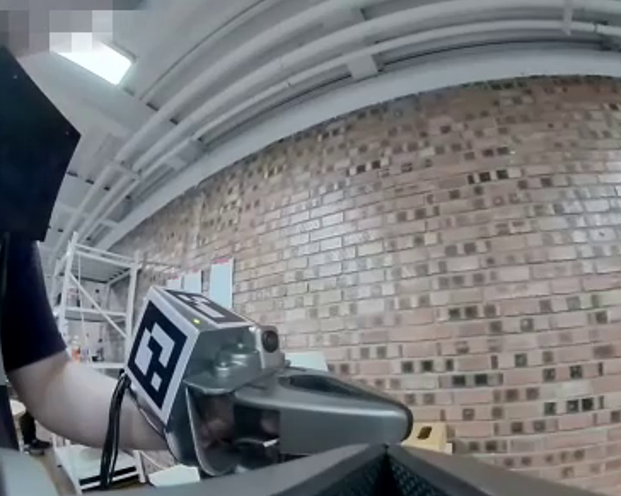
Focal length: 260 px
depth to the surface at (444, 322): 77.9 cm.
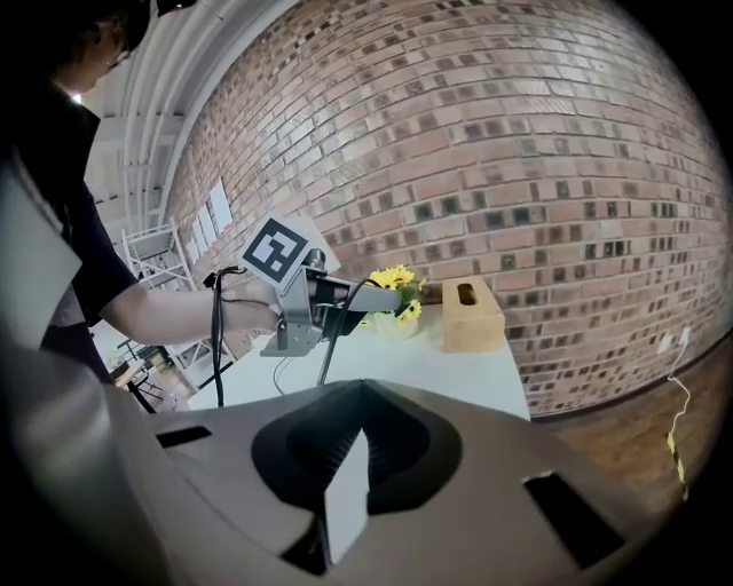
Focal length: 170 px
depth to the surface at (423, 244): 48.1 cm.
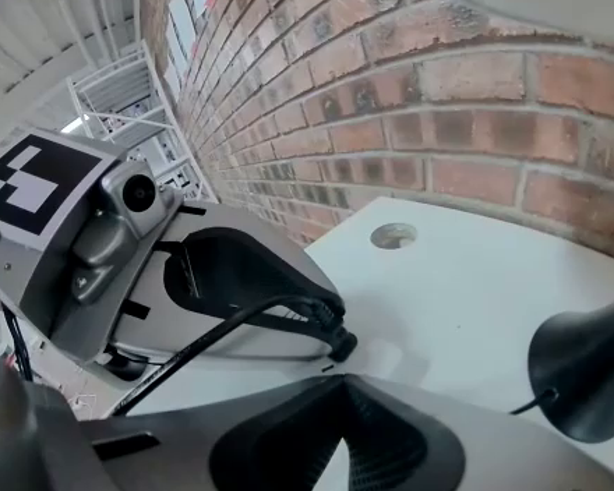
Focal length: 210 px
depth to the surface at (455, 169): 21.6 cm.
